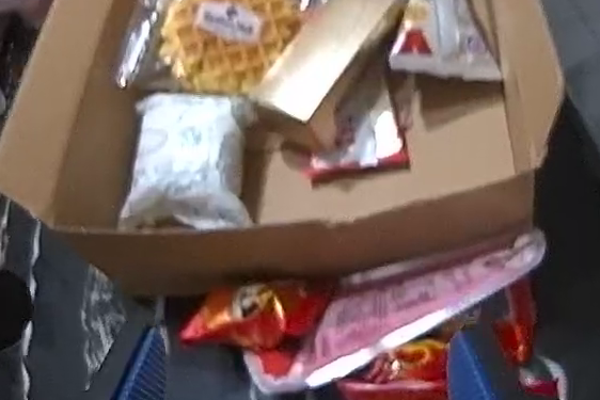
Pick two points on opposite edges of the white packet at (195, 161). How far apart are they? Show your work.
Real size ≈ 6.4 cm
Opposite edges: (133, 160), (243, 163)
Size in the image = √((243 − 133)² + (163 − 160)²) = 110 px
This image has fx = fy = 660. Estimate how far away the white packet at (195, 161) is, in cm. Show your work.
Depth = focal length × real size ÷ size in the image = 660 × 6.4 ÷ 110 = 38.4 cm
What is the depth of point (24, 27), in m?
0.576
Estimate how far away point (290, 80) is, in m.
0.367
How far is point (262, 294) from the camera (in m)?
0.305
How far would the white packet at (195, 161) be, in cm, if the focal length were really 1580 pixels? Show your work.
Depth = focal length × real size ÷ size in the image = 1580 × 6.4 ÷ 110 = 91.9 cm
